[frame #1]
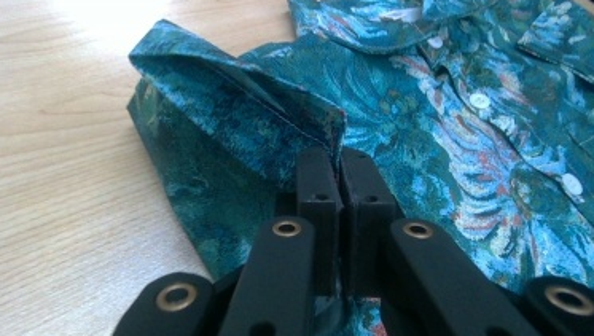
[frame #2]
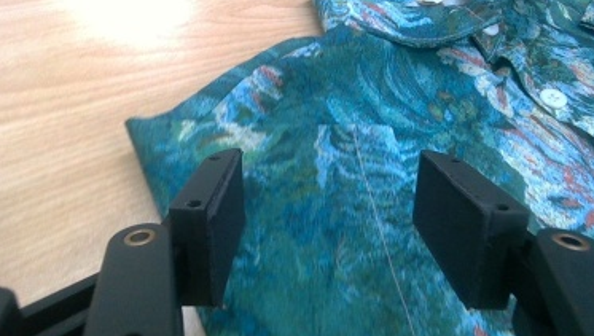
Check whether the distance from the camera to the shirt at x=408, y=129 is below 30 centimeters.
Yes
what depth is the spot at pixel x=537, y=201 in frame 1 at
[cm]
18.4 centimeters
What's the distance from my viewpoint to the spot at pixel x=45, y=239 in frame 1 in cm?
13.1 centimeters
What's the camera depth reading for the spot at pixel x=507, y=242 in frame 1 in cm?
16.5 centimeters
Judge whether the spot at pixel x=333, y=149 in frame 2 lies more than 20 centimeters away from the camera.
No
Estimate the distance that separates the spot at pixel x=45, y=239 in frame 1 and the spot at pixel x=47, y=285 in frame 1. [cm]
1.8 centimeters
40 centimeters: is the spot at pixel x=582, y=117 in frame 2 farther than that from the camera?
No
